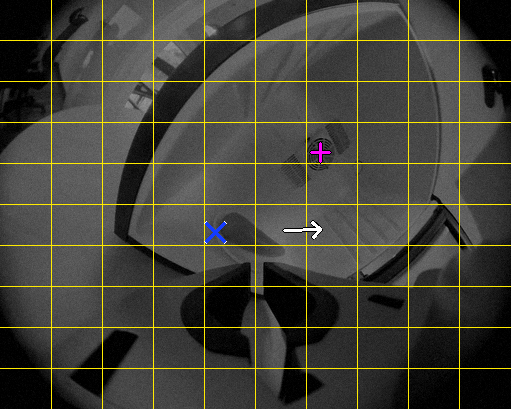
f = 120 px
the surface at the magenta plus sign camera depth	264 mm
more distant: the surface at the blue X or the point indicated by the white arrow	the point indicated by the white arrow
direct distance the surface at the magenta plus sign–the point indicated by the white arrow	224 mm
